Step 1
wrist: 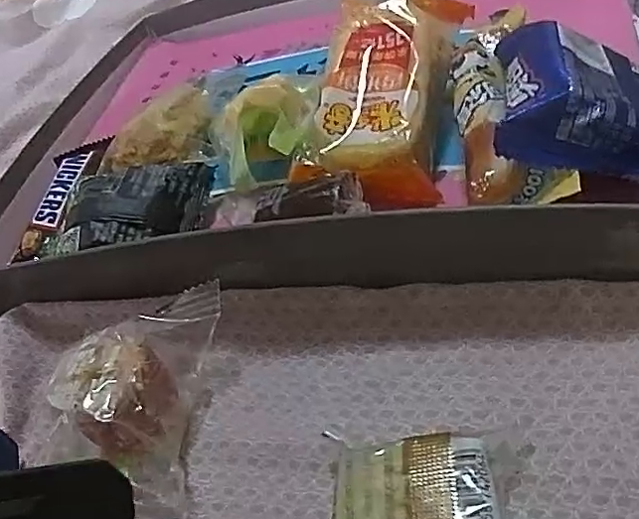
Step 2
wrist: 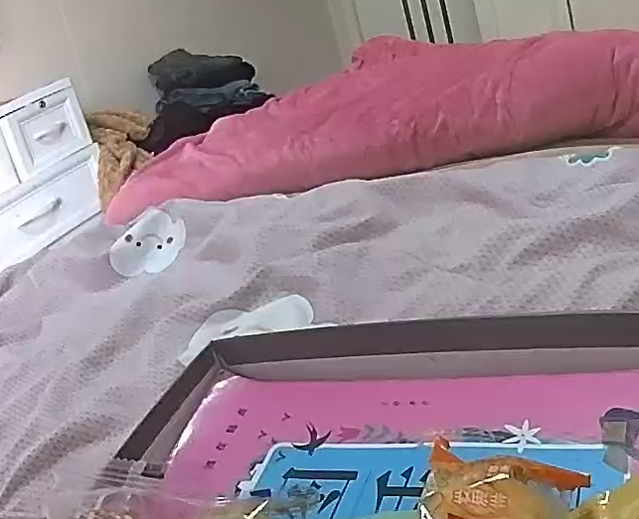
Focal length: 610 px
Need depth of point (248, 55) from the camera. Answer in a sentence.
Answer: It's 285.0cm away.
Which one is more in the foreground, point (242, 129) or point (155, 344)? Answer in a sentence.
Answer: The closer one is point (155, 344).
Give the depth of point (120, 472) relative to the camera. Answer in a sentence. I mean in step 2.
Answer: The depth is 17.7cm.
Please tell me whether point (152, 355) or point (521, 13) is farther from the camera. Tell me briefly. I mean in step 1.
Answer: Point (521, 13).
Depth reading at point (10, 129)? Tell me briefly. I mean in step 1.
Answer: Looks like 38.5cm.
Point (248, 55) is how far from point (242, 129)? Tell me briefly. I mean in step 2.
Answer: ~214.0cm
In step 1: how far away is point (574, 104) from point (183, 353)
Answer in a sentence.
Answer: The distance is about 13.1cm.
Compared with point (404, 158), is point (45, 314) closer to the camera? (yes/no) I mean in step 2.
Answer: Yes
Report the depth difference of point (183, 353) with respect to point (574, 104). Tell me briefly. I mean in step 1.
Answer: by 2.7cm
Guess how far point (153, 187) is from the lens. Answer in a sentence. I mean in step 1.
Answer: Its depth is about 22.2cm.
